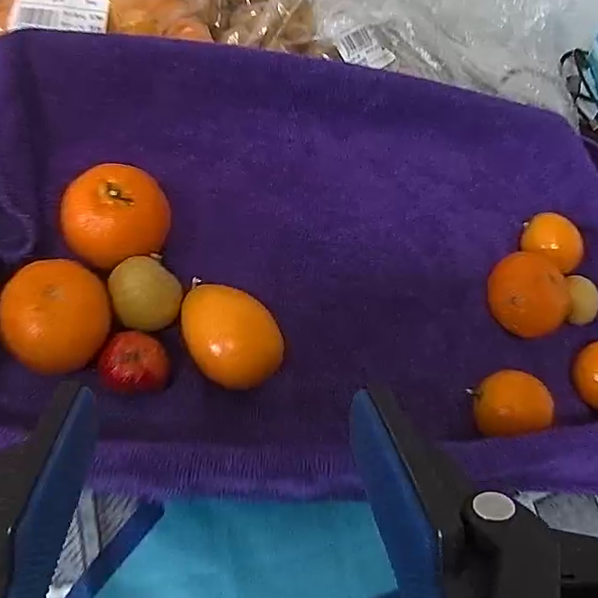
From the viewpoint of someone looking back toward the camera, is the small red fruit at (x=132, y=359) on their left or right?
right

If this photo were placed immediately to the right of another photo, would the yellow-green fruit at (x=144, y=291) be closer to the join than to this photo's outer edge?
yes

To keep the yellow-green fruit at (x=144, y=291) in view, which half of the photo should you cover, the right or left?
right

